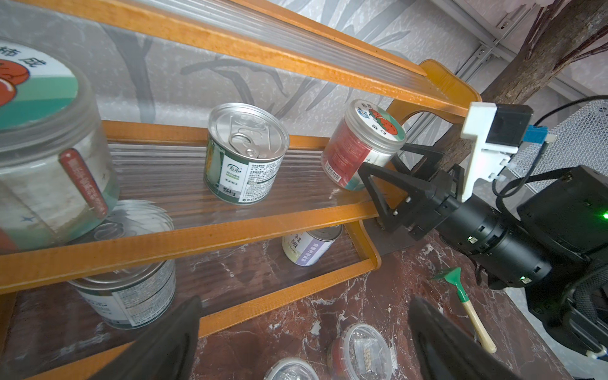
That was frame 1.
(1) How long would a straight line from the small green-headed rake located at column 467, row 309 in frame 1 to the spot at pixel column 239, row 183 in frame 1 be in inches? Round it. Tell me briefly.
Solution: They're about 21 inches apart.
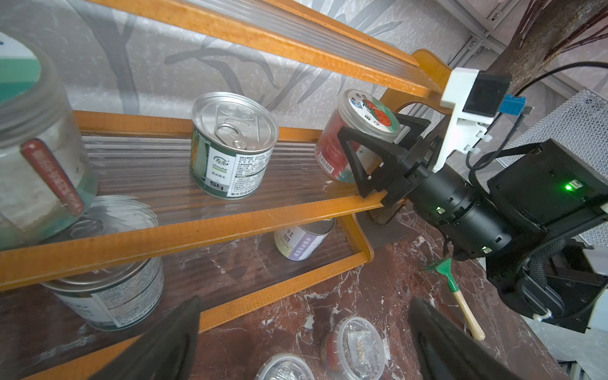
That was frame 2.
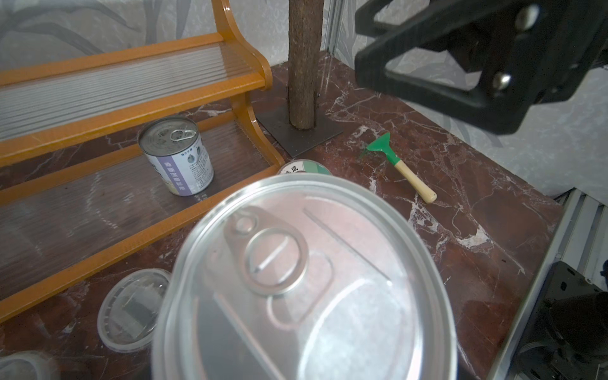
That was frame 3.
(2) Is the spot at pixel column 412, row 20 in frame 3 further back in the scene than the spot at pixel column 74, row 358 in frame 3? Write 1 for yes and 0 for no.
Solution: 0
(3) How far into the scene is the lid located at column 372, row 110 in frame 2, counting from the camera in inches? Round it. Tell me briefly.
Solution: It's about 10 inches away.
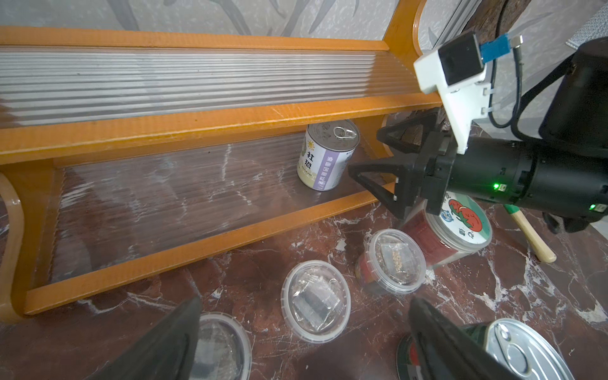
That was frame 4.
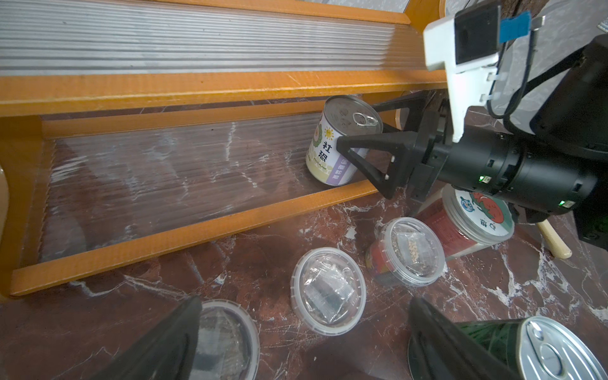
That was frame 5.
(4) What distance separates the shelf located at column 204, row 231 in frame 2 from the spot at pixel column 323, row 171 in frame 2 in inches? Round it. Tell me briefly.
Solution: Just about 7 inches.
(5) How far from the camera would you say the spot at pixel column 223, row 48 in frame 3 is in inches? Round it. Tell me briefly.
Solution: About 13 inches.
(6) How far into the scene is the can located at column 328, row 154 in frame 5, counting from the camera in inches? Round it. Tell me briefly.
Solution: 11 inches from the camera.
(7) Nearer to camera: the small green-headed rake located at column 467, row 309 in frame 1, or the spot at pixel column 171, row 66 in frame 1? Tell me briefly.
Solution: That's the spot at pixel column 171, row 66 in frame 1.
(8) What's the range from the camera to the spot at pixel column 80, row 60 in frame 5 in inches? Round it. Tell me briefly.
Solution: 5 inches, roughly.
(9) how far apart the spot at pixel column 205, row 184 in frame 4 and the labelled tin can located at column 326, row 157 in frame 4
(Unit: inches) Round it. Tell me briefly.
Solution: Close to 7 inches.
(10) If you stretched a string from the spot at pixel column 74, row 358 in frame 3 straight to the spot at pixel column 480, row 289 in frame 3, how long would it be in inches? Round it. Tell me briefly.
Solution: Roughly 20 inches.
